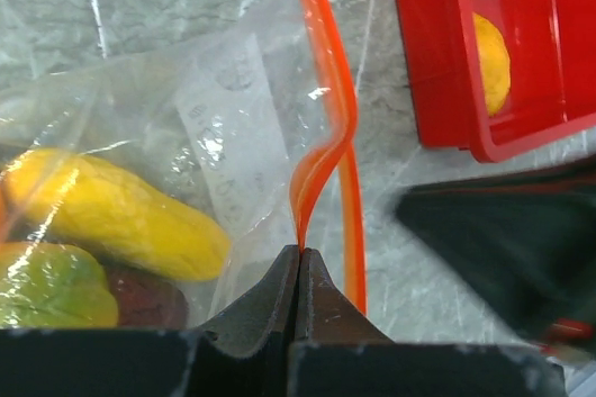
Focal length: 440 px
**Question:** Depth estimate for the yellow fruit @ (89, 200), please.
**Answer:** Approximately 8.2 inches

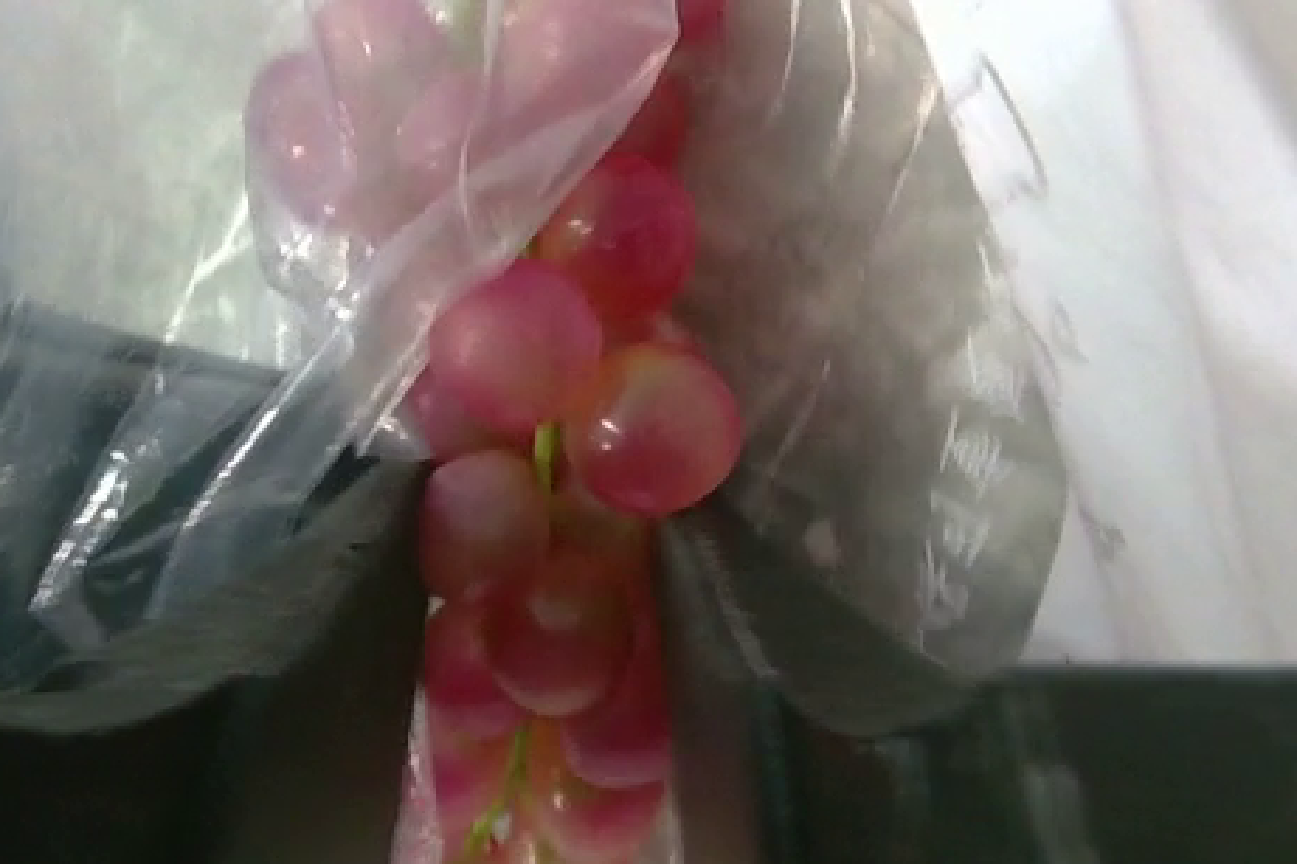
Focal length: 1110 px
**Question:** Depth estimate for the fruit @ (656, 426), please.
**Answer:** Approximately 4.7 inches

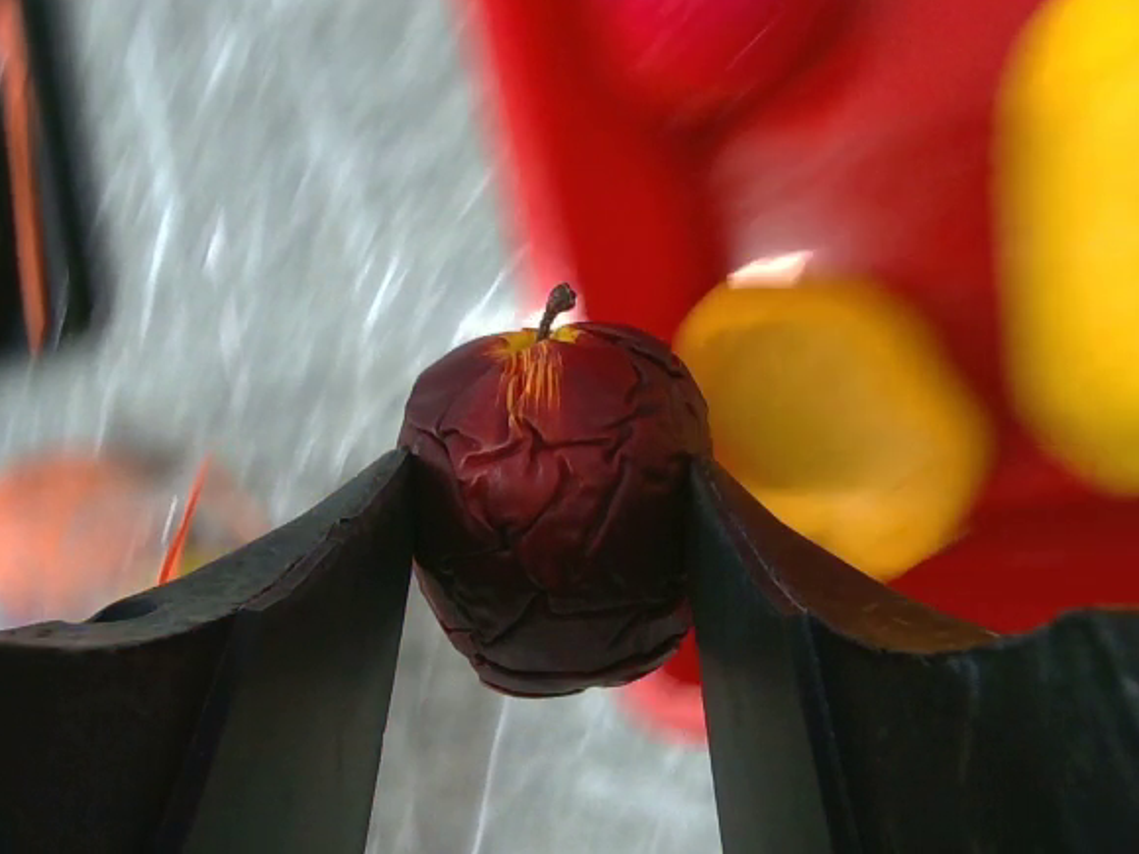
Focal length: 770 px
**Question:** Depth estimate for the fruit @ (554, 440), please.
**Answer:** Approximately 4.9 inches

